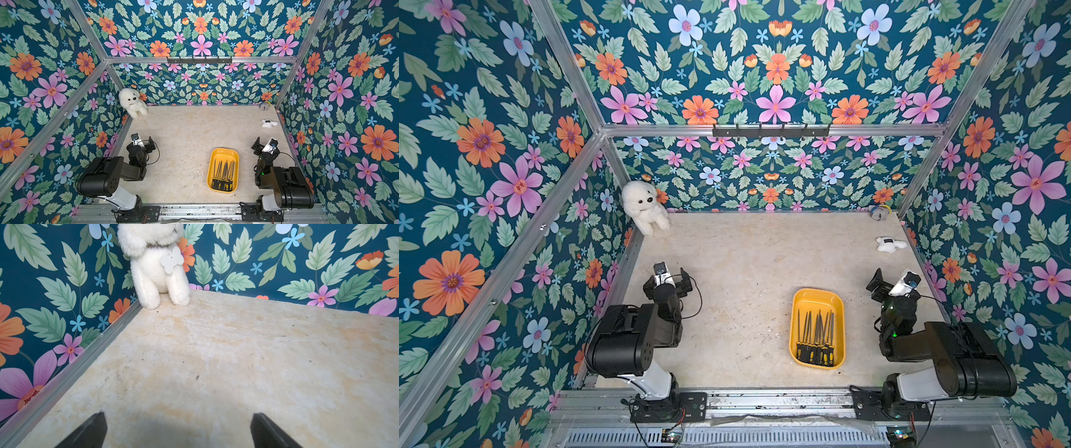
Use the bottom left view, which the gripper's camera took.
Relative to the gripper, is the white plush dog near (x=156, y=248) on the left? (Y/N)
Y
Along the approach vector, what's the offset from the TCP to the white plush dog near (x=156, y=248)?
About 30.1 cm along the axis.
